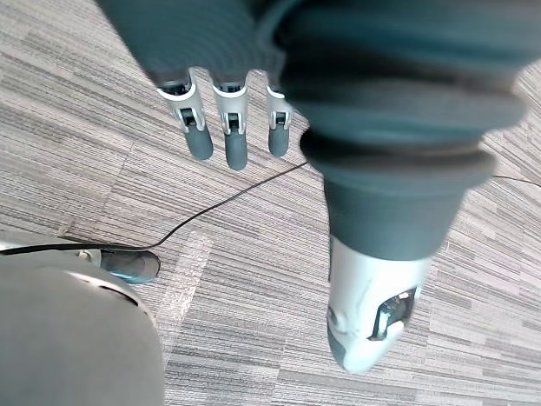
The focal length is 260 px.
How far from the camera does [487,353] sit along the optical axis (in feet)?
2.957

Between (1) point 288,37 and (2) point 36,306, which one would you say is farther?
(2) point 36,306

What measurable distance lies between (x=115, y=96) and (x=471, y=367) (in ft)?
4.317

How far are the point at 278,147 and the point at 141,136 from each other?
0.507 meters

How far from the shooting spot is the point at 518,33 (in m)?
0.040

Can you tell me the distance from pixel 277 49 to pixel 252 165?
0.607 metres

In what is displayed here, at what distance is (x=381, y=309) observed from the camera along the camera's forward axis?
65 millimetres

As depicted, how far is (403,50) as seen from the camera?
4.4cm

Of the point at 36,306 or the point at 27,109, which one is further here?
the point at 27,109

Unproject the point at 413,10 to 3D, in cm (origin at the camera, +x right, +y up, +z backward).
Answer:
(2.1, 2.8, -3.9)

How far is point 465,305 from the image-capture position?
88.8 centimetres

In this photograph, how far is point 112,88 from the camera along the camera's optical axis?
57.8 cm

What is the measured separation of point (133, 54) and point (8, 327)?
0.178 meters

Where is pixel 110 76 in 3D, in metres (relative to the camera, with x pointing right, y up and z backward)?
(-0.342, 0.270, -0.580)

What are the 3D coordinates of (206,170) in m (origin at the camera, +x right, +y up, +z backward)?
(-0.152, 0.076, -0.625)

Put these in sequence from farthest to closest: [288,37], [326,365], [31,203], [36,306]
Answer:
1. [326,365]
2. [31,203]
3. [36,306]
4. [288,37]

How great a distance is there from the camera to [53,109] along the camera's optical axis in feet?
1.760

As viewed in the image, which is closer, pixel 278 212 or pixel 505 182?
pixel 278 212

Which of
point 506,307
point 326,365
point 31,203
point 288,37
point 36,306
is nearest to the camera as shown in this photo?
point 288,37

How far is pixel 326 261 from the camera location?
706 mm

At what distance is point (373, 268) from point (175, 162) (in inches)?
23.54

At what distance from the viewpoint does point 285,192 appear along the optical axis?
2.242ft

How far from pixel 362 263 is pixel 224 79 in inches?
4.17
